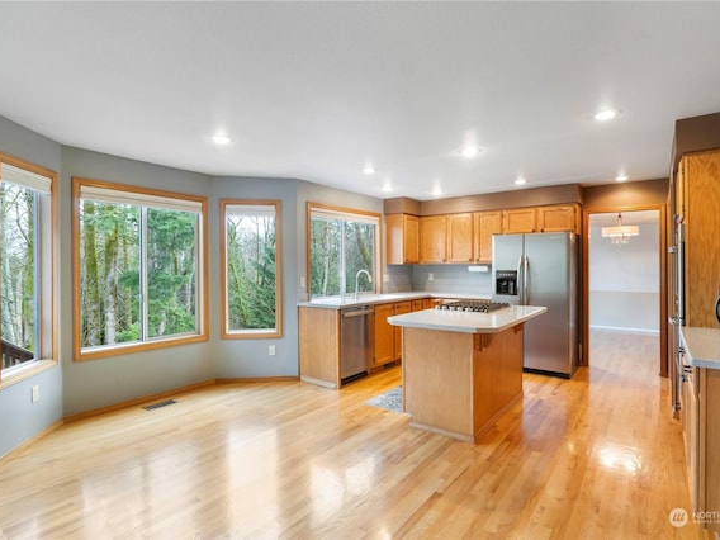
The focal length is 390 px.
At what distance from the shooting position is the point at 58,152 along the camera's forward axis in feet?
10.9

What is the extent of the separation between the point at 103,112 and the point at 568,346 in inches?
200

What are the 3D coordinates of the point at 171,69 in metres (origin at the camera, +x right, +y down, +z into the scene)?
(-0.99, -1.06, 2.07)

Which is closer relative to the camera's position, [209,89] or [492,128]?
[209,89]

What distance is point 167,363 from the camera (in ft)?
13.5

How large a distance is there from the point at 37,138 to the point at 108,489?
8.68ft

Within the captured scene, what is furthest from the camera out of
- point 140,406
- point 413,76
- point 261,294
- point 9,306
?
point 261,294

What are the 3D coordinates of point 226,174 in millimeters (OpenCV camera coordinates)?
(-1503, -1074, 4420)

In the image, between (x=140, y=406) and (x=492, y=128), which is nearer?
(x=492, y=128)

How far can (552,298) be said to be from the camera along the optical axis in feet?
15.7

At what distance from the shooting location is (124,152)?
3.59 meters

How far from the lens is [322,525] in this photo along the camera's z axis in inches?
79.9

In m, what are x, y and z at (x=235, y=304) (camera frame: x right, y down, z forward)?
(-1.46, 0.41, 4.60)

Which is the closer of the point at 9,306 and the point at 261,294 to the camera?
the point at 9,306

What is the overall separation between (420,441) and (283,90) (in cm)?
265

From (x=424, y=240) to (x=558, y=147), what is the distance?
9.77 ft

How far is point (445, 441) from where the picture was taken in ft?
9.98

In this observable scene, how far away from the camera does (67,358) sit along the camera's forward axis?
342 centimetres

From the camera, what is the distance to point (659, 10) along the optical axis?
1618mm

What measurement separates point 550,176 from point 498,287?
147 cm

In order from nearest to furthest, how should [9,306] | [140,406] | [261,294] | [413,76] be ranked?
1. [413,76]
2. [9,306]
3. [140,406]
4. [261,294]

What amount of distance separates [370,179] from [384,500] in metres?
3.48

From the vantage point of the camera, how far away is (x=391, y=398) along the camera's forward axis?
4.02m
